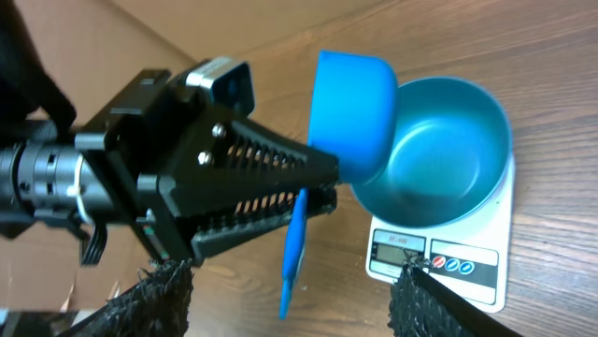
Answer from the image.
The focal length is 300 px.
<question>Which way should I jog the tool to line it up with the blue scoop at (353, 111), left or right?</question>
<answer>right</answer>
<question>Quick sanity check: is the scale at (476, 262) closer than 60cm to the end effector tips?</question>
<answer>yes</answer>
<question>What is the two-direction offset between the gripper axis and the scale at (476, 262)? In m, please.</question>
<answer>right: 0.191m, then down: 0.154m</answer>
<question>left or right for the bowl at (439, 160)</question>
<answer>right</answer>
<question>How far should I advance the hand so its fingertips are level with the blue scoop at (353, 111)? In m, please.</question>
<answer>0.088m</answer>
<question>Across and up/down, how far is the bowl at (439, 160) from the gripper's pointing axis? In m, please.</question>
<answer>right: 0.171m, then down: 0.073m</answer>
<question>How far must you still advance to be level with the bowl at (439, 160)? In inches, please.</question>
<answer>10.4in</answer>
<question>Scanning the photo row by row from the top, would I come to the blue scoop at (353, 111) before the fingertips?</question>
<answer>yes</answer>
